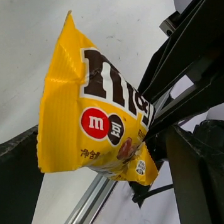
Q: The packet near 89,124 or pixel 65,220, farther from camera?
A: pixel 65,220
Q: How far into the scene is pixel 207,94, counting from the camera? Say it as you would aloud.
A: fourteen centimetres
Q: How far apart are pixel 65,220 and the packet near 89,124 in real space, point to point? Say it as you would aloud.
A: twenty-four centimetres
Q: Is pixel 171,158 farther from the camera than pixel 68,217, or is it the other way around?
A: pixel 68,217
Q: Work out how far pixel 62,26 is from pixel 52,90. Say it as you would aloud.
A: twenty centimetres
Q: Could you figure out which of pixel 62,26 and pixel 185,124 is farther away?
A: pixel 185,124
